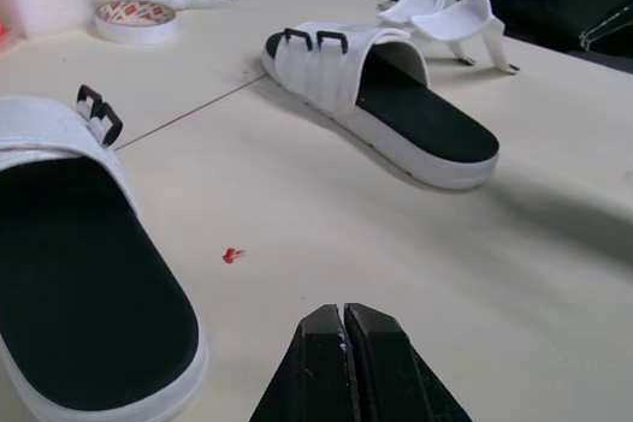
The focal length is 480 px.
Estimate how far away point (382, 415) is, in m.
0.062
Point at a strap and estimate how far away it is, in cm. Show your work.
Location: (320, 55)
Edges: (350, 25), (350, 111)
Size in pixels = 111 - 25 = 86 px
True size ~ 7.0 cm
Depth = focal length * true size / size in pixels = 480 * 7.0 / 86 = 39.1 cm
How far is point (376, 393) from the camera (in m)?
0.065
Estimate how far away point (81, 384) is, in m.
0.180
